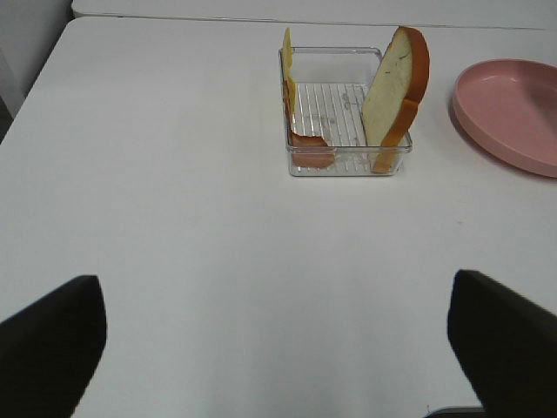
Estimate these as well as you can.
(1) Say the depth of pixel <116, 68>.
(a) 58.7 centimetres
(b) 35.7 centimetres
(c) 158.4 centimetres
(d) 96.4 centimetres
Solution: (a) 58.7 centimetres
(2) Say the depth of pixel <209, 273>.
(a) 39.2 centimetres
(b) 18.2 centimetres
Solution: (a) 39.2 centimetres
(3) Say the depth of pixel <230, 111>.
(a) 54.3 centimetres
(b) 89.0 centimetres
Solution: (a) 54.3 centimetres
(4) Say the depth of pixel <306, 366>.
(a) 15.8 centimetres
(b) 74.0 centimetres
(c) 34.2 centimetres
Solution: (c) 34.2 centimetres
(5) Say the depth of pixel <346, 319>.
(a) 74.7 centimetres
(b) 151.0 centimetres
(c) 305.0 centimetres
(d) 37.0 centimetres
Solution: (d) 37.0 centimetres
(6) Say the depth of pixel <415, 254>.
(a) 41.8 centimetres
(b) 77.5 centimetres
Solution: (a) 41.8 centimetres
